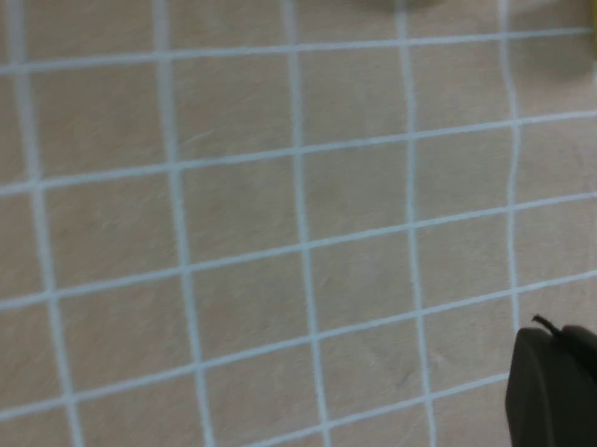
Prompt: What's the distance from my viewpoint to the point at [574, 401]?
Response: Roughly 3.4 inches

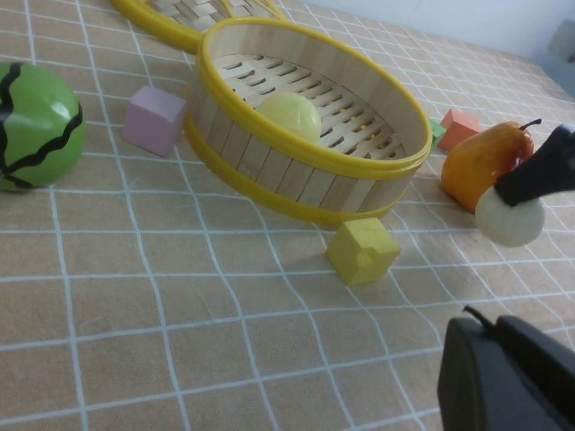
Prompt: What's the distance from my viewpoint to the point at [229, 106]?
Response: Roughly 15.9 inches

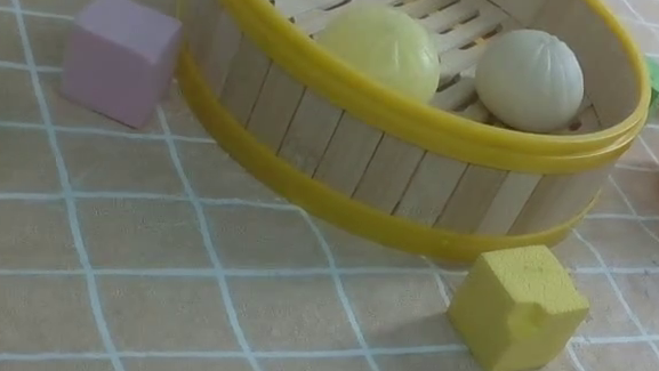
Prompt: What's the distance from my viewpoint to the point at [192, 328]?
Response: Roughly 14.1 inches

